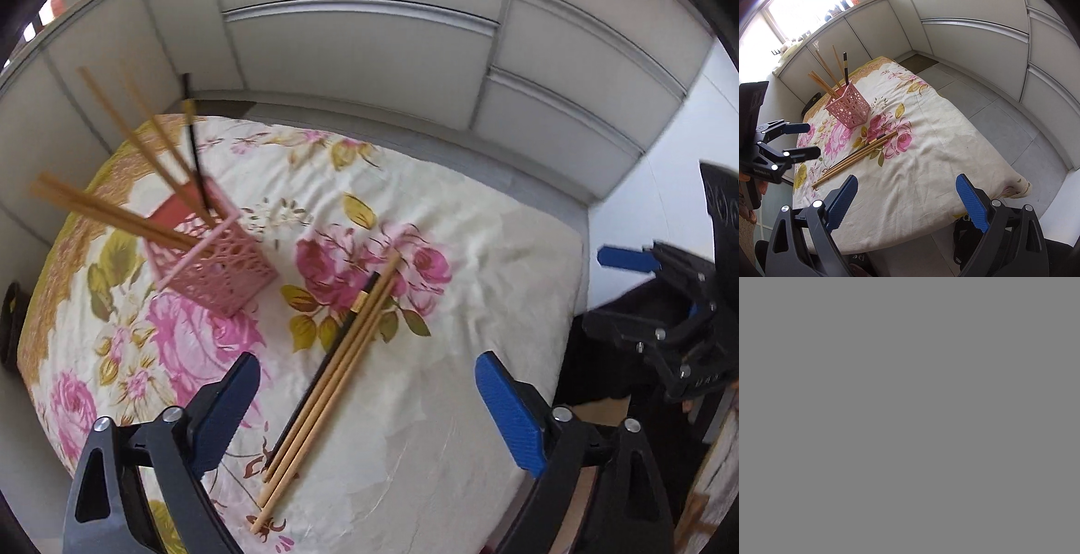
**Question:** Ranking the holder @ (850, 106) and the spot at pixel (987, 94) by distance from the camera, which comes out farther?
**Answer:** The spot at pixel (987, 94)

**Question:** Tell me the distance from the camera to the cloth @ (931, 149). Round it.
**Answer:** Approx. 22 cm

**Question:** Looking at this photo, what's the depth of the spot at pixel (942, 131)? Round it.
**Answer:** Approx. 23 cm

**Question:** Please report the distance between the lens and the spot at pixel (1013, 138). Round it.
**Answer:** Approx. 44 cm

**Question:** Please tell me the depth of the spot at pixel (874, 98) as seen from the camera. Round it.
**Answer:** Approx. 39 cm

